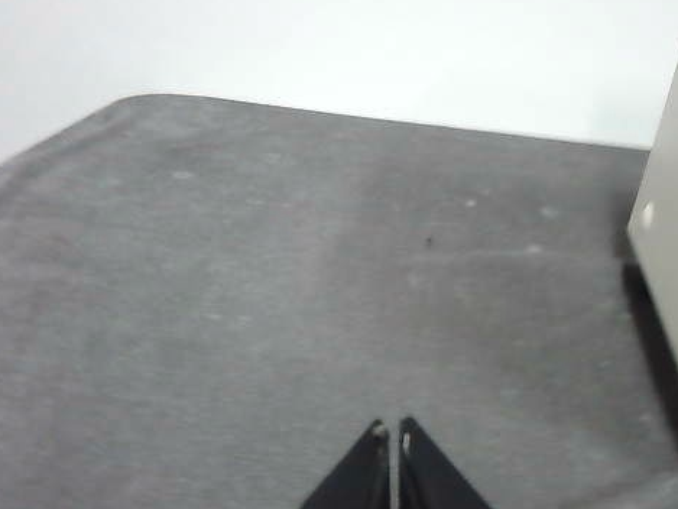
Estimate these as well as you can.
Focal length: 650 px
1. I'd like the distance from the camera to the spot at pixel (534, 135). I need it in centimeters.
68.3 cm
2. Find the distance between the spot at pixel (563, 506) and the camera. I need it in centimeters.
26.4 cm
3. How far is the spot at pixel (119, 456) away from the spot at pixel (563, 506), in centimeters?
18.8 cm
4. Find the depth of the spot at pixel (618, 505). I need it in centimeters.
26.6 cm
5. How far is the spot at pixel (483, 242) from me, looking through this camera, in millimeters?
472 mm
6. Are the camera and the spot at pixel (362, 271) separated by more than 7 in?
Yes
